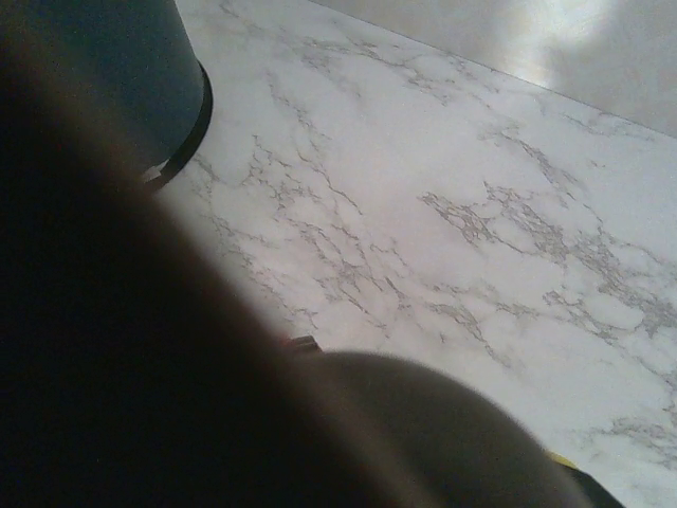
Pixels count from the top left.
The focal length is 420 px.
- Find out if the spot at (563, 377) is farther than 20 cm from the camera
Return a boolean.
= true
- How much distance separates the camera from the spot at (368, 108) (centimeters)? Number only.
= 37.5
- Let me check the distance from the spot at (368, 108) to the spot at (333, 254). [centimeters] Number only.
= 15.0
- depth from camera for the bin located at (107, 74)
[centimeters] Number only.
= 25.5
- How far away does the spot at (353, 294) sit from the point where this was shot (centimeters)? Number only.
= 29.6
